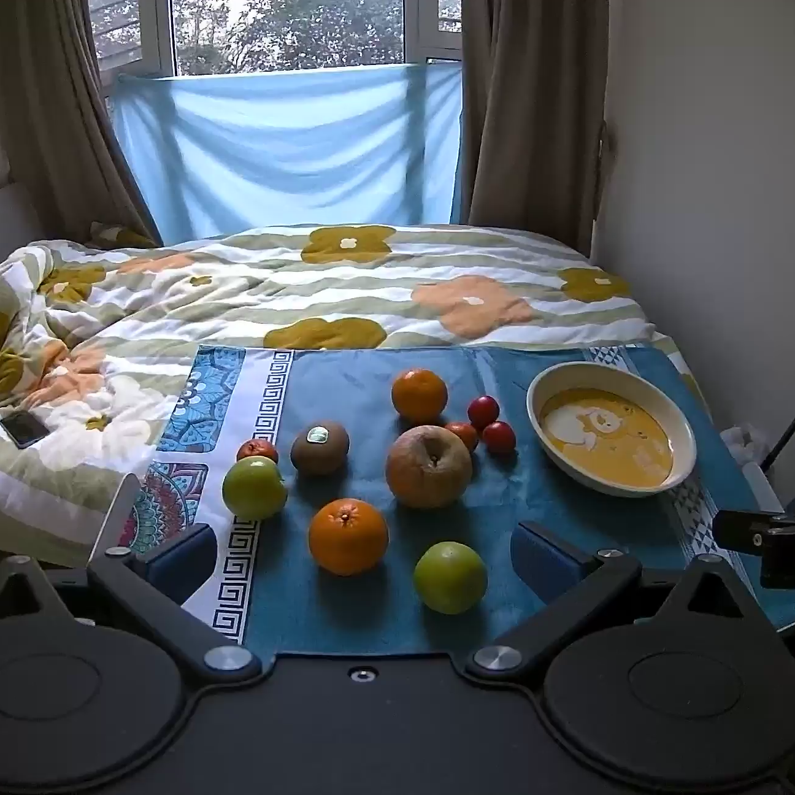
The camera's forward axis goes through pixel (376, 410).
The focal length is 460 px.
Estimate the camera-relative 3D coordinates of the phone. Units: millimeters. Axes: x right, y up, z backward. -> -696, -10, -749
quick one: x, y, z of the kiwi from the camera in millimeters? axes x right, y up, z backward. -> -39, -22, -406
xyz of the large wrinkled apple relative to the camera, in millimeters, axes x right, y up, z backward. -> 51, -35, -357
